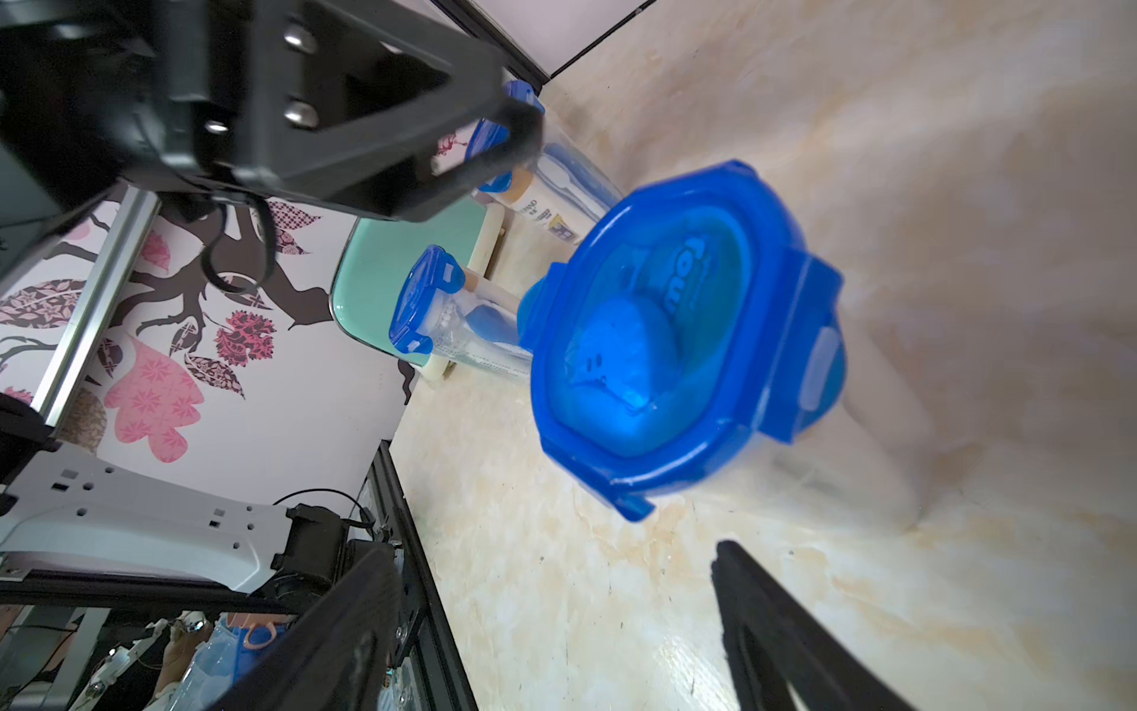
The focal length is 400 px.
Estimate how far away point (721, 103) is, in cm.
34.2
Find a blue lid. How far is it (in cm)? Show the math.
Position in the image: (436, 272)
Endpoints: (401, 351), (448, 253)
Size in the image = sqrt((448 - 401)^2 + (351 - 253)^2) = 109 px
Physical size: about 8.2 cm
Depth = focal length * physical size / size in the image = 400 * 8.2 / 109 = 30.1 cm
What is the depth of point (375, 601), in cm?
7.9
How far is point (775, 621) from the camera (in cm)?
7.1
